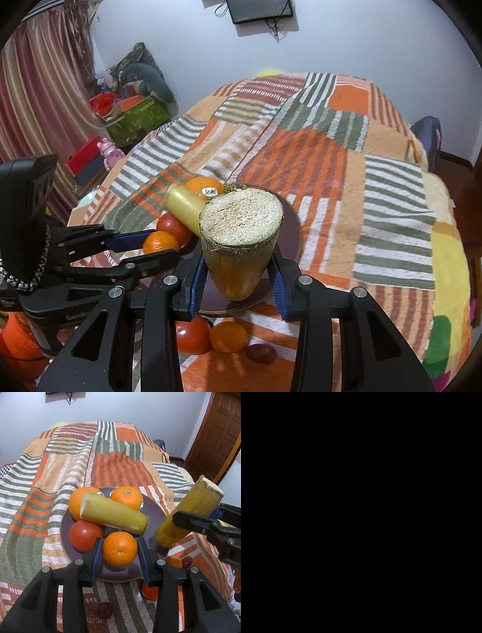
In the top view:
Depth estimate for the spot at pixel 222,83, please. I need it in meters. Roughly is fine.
I'd estimate 1.23m.
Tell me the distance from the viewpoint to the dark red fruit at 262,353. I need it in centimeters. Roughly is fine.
I'd estimate 12cm.
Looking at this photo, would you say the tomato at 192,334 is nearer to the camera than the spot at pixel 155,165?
Yes.
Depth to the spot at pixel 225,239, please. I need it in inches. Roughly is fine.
Looks like 3in.
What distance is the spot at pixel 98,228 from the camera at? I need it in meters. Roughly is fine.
I'd say 0.16m.
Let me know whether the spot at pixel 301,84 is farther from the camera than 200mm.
Yes.
